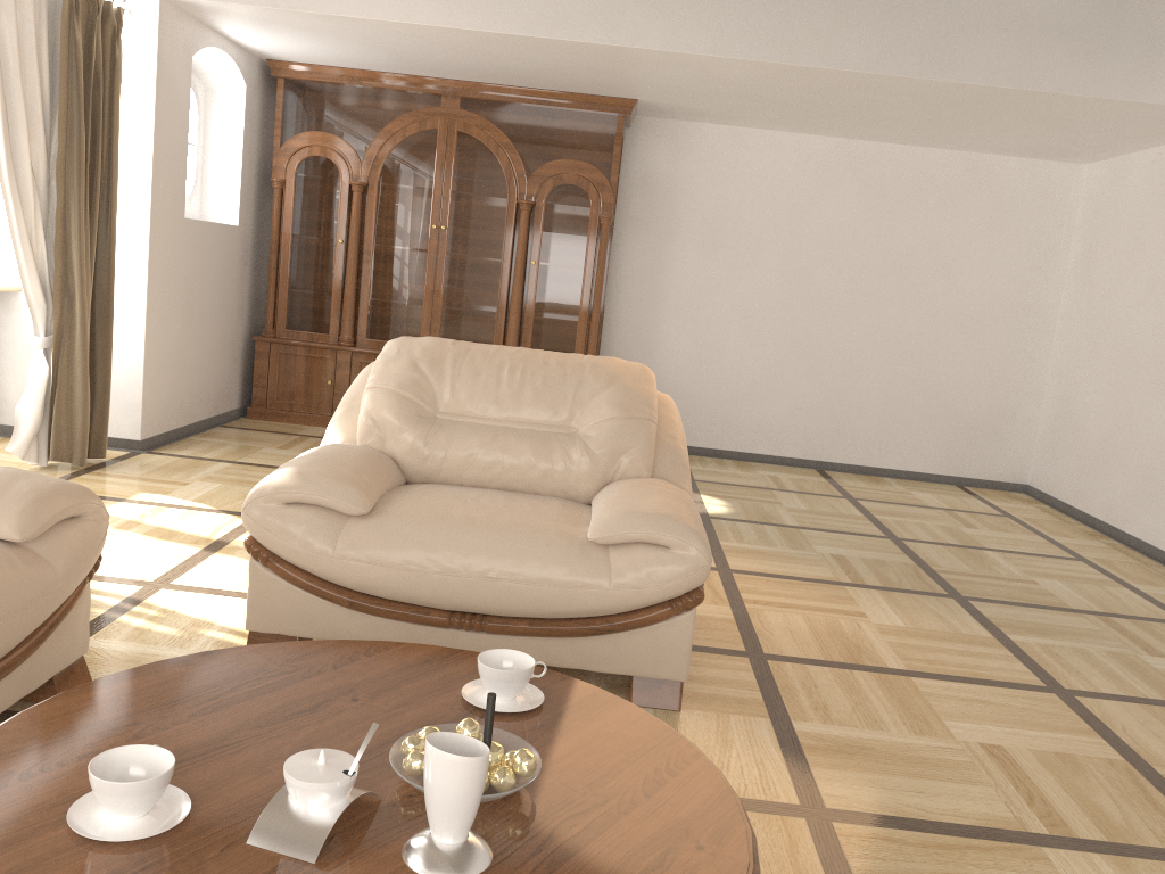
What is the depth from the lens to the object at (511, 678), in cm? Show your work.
Edge pixels: (478, 672), (544, 672)
True span parallel to the image plane ≈ 11.9 cm
Apparent span = 544 − 478 = 66 px
Focal length ≈ 1010 px
Depth = focal length × true span / apparent span = 1010 × 11.9 / 66 = 182.1 cm
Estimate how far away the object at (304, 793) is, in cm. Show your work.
Edge pixels: (376, 722), (306, 862)
True span parallel to the image plane ≈ 21.0 cm
Apparent span = √((376 − 306)² + (862 − 722)²) = 157 px
Depth = focal length × true span / apparent span = 1010 × 21.0 / 157 = 135.1 cm
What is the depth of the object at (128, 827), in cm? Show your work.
Edge pixels: (67, 821), (191, 808)
True span parallel to the image plane ≈ 16.4 cm
Apparent span = √((191 − 67)² + (821 − 808)²) = 125 px
Depth = focal length × true span / apparent span = 1010 × 16.4 / 125 = 132.5 cm
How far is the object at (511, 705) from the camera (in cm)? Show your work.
Edge pixels: (461, 693), (544, 699)
True span parallel to the image plane ≈ 15.0 cm
Apparent span = √((544 − 461)² + (699 − 693)²) = 83 px
Depth = focal length × true span / apparent span = 1010 × 15.0 / 83 = 182.5 cm
